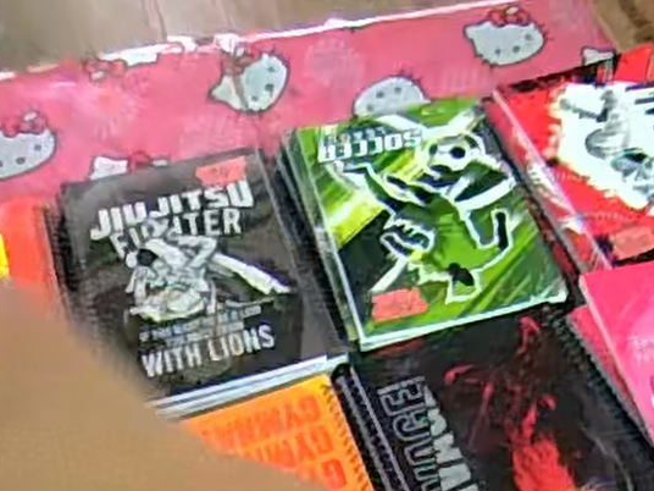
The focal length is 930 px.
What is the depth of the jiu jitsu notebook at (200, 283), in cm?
64.3
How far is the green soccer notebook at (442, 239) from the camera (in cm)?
67.8
